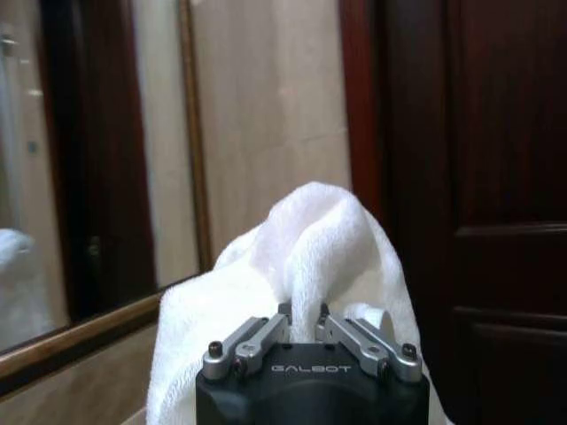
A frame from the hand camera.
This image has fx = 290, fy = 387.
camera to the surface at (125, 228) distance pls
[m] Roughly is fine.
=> 1.30 m.
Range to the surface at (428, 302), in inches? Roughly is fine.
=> 28 in.
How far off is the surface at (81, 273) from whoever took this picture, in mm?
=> 1439 mm.
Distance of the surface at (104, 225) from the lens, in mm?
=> 1441 mm.
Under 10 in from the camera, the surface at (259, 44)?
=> No.
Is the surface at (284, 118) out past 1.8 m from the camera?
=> No.
